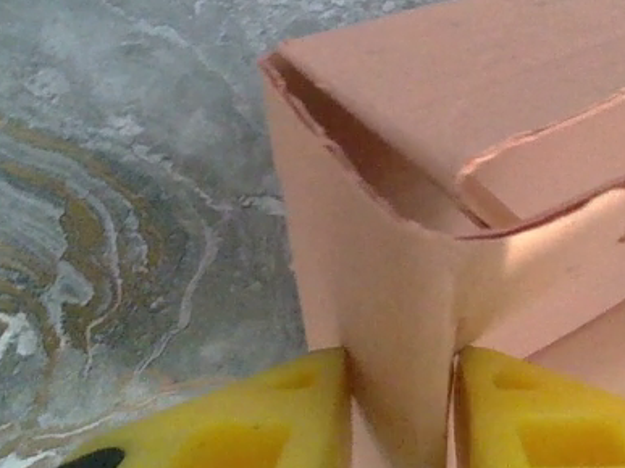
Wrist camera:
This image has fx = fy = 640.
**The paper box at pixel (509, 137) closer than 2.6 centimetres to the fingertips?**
No.

